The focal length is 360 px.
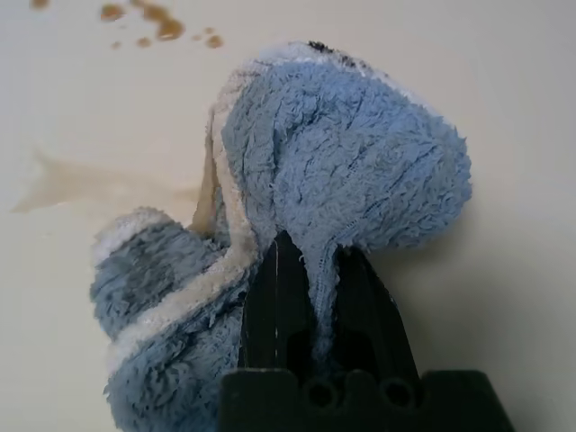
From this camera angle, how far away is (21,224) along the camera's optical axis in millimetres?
149

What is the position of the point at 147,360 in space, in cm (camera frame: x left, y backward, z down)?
(3.4, -8.9, 3.7)

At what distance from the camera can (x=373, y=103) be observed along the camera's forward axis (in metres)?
0.108

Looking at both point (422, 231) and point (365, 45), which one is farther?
point (365, 45)

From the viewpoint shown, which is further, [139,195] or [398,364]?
[139,195]

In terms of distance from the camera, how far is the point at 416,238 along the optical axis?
0.347 ft

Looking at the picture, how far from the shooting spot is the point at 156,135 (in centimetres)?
15.5

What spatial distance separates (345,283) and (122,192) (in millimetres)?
105

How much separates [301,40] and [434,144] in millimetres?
92

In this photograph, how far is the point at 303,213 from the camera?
10.3 cm

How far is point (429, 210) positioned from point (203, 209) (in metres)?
0.078

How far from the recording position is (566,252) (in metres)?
0.119

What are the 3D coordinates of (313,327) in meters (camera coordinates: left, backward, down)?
(-0.008, -0.091, 0.029)

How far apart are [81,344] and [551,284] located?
166mm

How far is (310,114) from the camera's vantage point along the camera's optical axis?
0.110 metres

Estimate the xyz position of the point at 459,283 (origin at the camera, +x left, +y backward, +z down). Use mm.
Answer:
(-61, -122, 24)

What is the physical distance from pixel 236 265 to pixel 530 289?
0.321ft

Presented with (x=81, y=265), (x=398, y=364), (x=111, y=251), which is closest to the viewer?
(x=398, y=364)

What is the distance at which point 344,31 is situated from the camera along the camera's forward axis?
6.33 inches

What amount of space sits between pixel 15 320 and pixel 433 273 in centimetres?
15.8

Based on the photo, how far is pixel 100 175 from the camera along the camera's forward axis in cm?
15.2

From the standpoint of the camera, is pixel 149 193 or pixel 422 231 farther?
pixel 149 193

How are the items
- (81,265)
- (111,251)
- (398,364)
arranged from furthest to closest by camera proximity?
1. (81,265)
2. (111,251)
3. (398,364)
